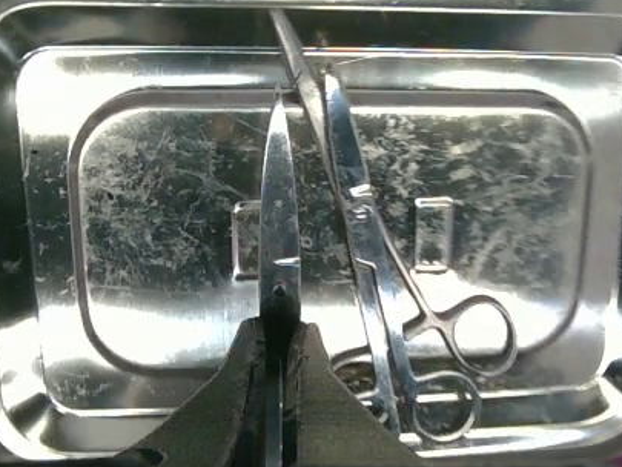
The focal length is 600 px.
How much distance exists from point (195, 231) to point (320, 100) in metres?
0.06

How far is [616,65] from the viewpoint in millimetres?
194

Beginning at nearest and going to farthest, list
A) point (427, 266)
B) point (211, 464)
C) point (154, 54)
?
point (211, 464), point (154, 54), point (427, 266)

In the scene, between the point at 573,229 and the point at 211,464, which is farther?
the point at 573,229

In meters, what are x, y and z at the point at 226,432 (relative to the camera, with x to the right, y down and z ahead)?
(-0.011, 0.027, 0.082)

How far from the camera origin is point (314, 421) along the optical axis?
0.09 meters

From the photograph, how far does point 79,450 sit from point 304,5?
16.1 centimetres

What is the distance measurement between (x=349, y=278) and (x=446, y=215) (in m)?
0.04

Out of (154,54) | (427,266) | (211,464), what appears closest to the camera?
(211,464)

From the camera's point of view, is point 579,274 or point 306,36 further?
point 579,274

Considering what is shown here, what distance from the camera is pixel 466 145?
0.20m

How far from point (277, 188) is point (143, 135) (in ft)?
0.21

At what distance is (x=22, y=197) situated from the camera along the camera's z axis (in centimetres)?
18.6

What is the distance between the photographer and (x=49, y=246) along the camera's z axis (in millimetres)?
190

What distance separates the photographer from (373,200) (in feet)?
0.63

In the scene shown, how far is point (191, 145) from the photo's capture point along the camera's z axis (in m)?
0.19

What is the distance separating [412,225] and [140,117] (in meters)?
0.09

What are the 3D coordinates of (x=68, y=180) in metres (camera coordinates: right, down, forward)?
(-0.075, -0.016, 0.186)

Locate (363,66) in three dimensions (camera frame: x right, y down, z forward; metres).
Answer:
(0.016, -0.052, 0.187)

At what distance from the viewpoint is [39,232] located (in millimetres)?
189

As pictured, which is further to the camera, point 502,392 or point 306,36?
point 502,392

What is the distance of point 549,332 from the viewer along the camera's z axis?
21.1 centimetres

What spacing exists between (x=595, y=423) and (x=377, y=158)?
127mm
